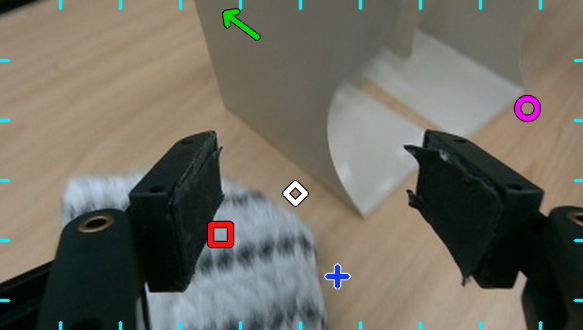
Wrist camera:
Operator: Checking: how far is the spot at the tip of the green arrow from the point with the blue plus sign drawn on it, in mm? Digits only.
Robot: 154
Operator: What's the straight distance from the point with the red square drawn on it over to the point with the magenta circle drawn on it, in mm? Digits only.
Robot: 242
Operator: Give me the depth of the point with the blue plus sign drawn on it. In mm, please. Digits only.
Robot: 181
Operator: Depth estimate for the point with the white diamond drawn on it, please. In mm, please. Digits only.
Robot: 213
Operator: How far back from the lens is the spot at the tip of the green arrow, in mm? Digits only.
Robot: 182
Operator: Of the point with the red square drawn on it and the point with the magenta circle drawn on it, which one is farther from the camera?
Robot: point with the magenta circle drawn on it
